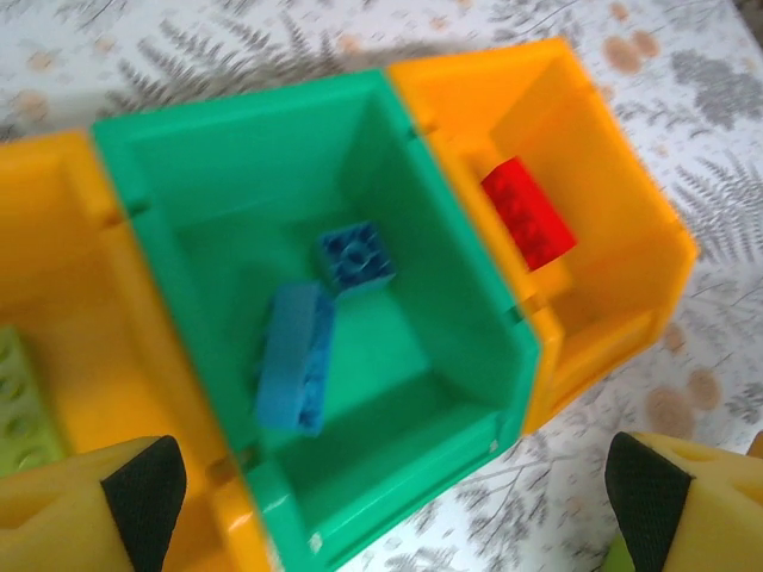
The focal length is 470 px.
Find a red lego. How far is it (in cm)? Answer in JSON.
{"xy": [541, 235], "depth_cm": 27.0}
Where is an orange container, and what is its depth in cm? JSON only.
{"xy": [485, 107], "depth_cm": 27.4}
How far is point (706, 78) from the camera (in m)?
0.437
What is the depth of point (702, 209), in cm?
37.5
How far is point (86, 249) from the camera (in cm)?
20.5
